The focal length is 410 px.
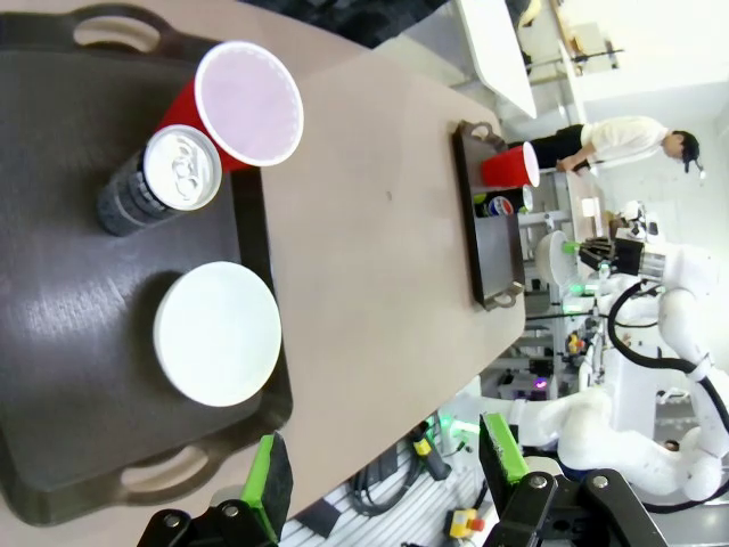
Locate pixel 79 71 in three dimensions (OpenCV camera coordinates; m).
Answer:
(-0.234, -0.179, 0.261)

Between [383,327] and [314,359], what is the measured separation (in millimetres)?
139

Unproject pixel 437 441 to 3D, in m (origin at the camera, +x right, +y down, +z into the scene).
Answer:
(0.199, 0.384, 0.936)

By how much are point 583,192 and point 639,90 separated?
2194mm

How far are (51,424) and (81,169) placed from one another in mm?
205

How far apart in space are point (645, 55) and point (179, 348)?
186.73 inches

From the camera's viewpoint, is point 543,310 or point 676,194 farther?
point 676,194

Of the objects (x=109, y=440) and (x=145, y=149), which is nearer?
(x=145, y=149)

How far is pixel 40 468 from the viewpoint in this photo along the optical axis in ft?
0.762

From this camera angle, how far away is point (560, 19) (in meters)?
3.287

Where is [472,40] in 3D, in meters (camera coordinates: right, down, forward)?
(0.321, -0.666, 0.973)

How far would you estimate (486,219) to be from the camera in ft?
2.835

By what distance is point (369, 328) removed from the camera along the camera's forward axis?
0.571m

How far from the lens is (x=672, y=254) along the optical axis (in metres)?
0.624

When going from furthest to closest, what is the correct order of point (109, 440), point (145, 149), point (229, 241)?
1. point (229, 241)
2. point (109, 440)
3. point (145, 149)

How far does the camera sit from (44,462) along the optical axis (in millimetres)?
237

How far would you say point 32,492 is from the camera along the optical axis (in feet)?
0.727

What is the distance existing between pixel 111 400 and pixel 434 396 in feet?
1.745

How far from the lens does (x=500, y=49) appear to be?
118.1 cm

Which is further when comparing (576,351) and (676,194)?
(676,194)

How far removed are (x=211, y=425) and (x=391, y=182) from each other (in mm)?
431

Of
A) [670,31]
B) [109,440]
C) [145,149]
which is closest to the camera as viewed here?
[145,149]

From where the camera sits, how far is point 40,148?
243 millimetres
